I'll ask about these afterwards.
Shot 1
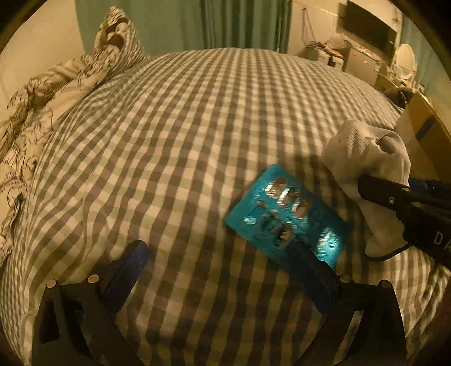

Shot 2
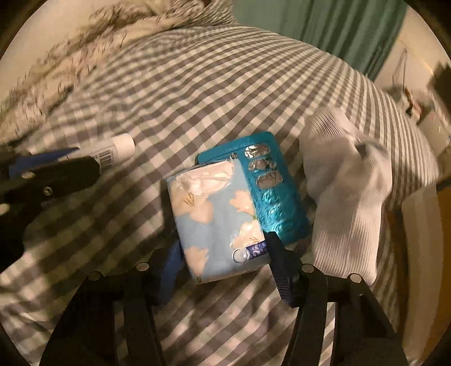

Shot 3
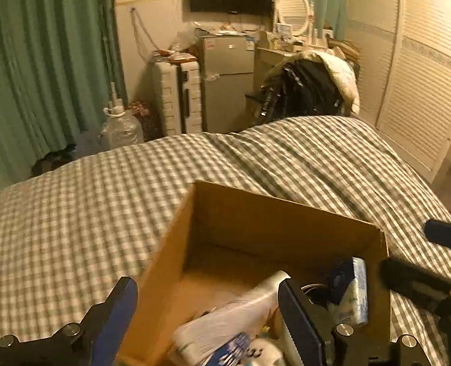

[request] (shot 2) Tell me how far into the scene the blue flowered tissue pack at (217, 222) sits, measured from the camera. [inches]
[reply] 4
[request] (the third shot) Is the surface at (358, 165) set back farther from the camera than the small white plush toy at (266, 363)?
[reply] yes
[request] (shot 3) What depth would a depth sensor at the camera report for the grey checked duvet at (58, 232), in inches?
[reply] 12
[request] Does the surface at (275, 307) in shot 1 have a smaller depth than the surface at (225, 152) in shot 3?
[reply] yes
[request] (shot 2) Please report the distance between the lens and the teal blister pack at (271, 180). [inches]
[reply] 5
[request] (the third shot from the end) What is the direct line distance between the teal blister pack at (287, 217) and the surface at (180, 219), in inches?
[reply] 3
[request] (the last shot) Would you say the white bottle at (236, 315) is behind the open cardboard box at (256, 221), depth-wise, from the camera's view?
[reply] no
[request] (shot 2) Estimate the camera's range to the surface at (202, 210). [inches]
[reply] 4
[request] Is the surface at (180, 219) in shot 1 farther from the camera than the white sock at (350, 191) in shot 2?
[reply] yes
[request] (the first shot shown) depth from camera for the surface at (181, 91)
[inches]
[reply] 8
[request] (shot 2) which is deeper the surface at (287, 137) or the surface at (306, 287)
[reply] surface at (287, 137)
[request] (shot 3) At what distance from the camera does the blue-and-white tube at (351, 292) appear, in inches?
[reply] 8
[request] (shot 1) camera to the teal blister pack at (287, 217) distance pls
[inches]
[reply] 5
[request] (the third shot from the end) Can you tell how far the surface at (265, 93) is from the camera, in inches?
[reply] 8
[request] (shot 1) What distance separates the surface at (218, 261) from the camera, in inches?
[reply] 4
